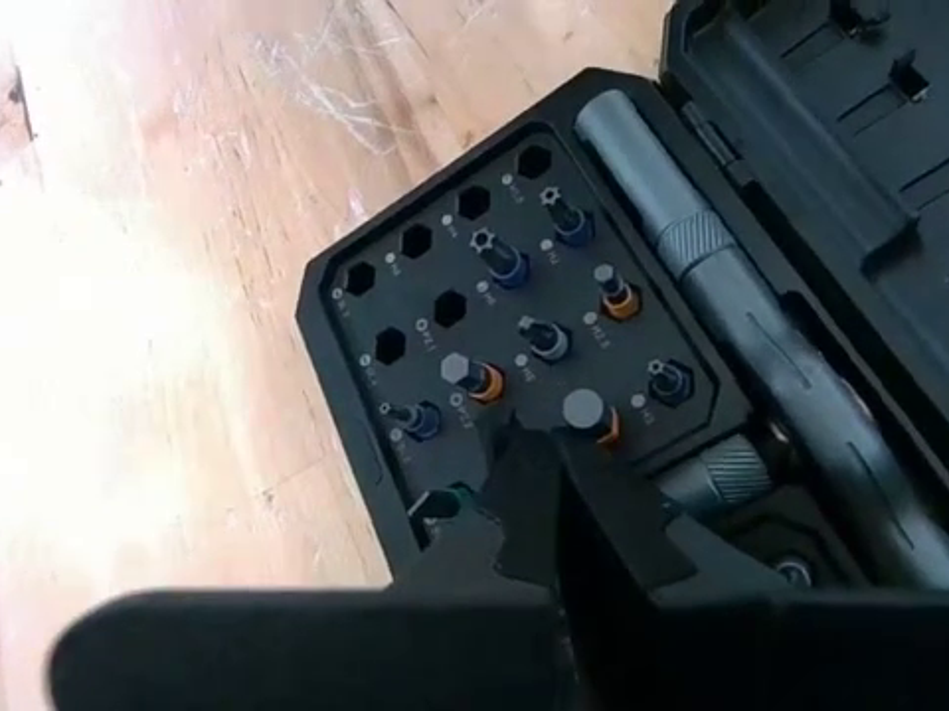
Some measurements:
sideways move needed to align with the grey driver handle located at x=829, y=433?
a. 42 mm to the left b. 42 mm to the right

b

